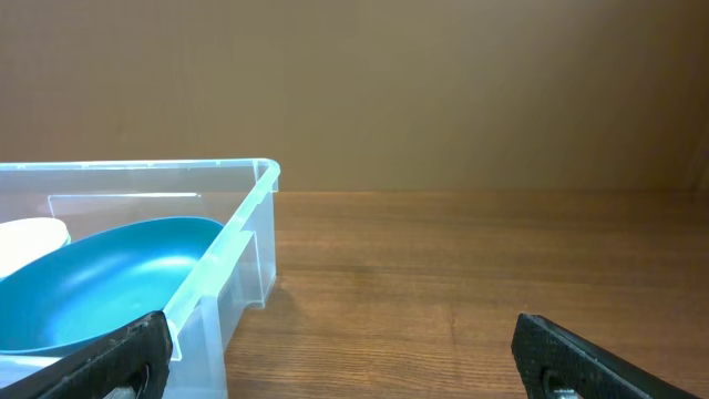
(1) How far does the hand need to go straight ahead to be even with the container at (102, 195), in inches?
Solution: approximately 12.1 in
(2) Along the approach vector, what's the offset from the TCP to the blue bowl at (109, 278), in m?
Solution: approximately 0.233 m
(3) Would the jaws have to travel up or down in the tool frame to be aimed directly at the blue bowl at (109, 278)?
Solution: down
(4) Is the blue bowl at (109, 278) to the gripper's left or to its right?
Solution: left
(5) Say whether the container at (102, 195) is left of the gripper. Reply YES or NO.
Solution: YES
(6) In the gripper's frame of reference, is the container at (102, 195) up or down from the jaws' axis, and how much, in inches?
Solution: down 3.9 in
